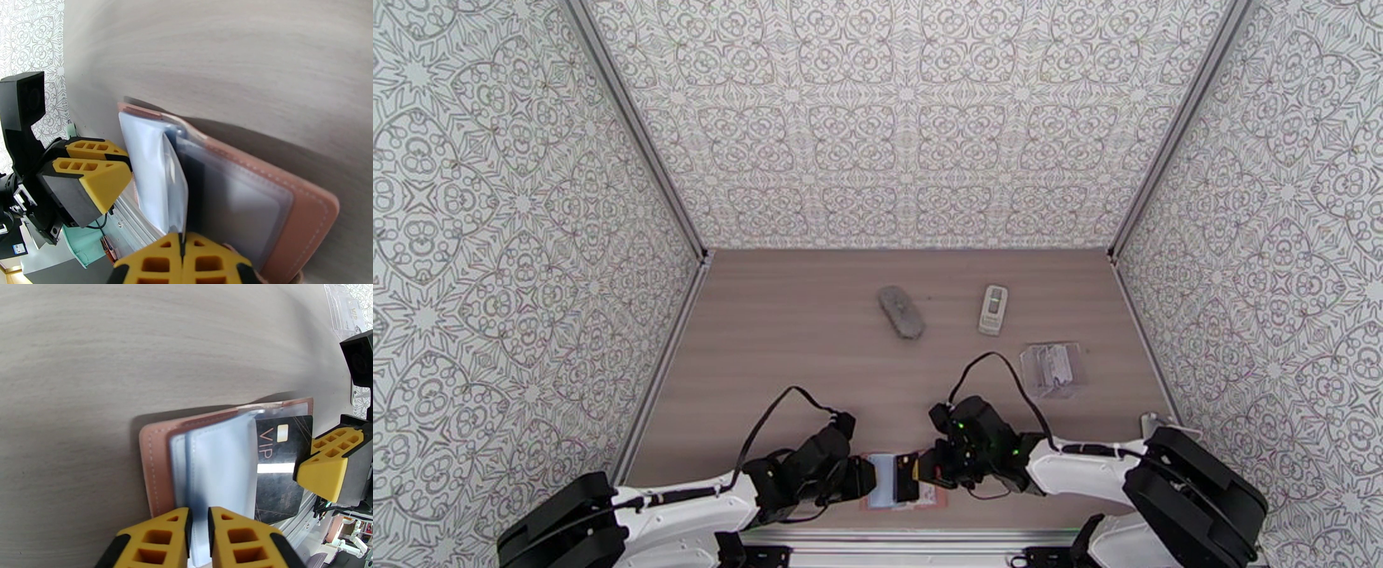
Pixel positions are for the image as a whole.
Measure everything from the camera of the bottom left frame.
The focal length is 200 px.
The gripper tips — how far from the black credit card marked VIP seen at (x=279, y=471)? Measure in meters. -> Distance from the claw tips to the black credit card marked VIP seen at (x=279, y=471) is estimated at 0.065 meters.
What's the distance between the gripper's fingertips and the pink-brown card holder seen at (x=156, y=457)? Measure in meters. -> The distance from the fingertips to the pink-brown card holder seen at (x=156, y=457) is 0.040 meters.
